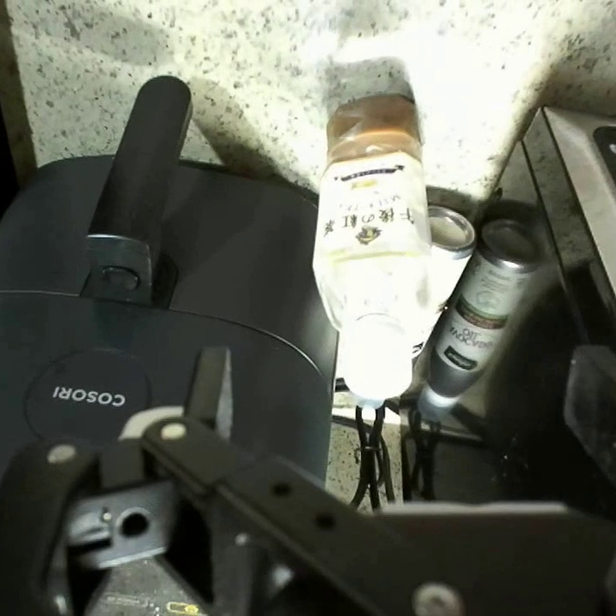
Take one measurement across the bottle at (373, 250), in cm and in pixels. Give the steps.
Physical size ~ 5.6 cm
Edges: (314, 253), (429, 248)
Size in pixels = sqrt((429 - 314)**2 + (253 - 248)**2) = 115 px
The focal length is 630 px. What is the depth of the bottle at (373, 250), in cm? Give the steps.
Depth = focal length * physical size / size in pixels = 630 * 5.6 / 115 = 30.7 cm
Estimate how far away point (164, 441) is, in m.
0.11
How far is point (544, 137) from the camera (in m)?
0.36
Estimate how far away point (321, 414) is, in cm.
36.7
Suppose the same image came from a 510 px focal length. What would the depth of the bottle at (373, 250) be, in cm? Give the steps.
Depth = focal length * physical size / size in pixels = 510 * 5.6 / 115 = 24.8 cm
